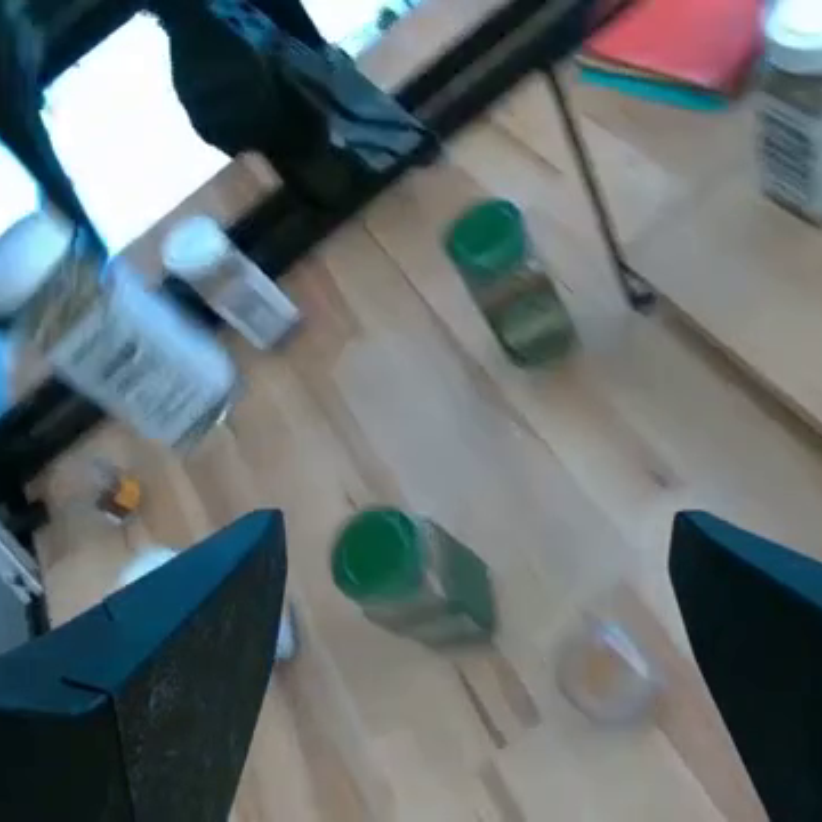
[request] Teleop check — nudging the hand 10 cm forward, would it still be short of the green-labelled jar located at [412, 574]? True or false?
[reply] True.
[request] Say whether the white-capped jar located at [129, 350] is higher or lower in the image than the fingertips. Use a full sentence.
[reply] The white-capped jar located at [129, 350] is higher in the image.
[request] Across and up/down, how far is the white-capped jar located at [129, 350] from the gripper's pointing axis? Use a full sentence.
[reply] The in-plane displacement from the gripper axis to the white-capped jar located at [129, 350] amounts to 12.0 cm left and 2.1 cm down.
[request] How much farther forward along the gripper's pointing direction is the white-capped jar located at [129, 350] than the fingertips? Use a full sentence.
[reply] The forward distance from the fingertips along the gripper's axis to the white-capped jar located at [129, 350] is 18.0 cm.
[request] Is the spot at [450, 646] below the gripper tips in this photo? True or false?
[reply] True.
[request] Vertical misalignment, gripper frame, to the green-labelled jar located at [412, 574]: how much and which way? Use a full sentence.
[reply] According to the wrist camera, the green-labelled jar located at [412, 574] sits relative to the claw's center line at 12.0 cm down.
